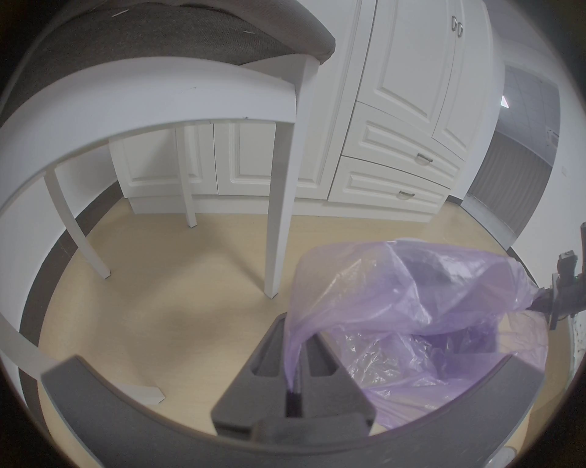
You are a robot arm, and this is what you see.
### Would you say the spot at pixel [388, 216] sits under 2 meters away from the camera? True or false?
true

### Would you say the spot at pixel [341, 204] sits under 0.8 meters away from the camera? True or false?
true

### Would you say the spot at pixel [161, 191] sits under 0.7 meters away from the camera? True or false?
true

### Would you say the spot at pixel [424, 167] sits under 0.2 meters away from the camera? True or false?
false

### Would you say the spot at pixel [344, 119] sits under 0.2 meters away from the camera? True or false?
false

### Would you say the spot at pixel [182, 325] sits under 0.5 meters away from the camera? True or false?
true

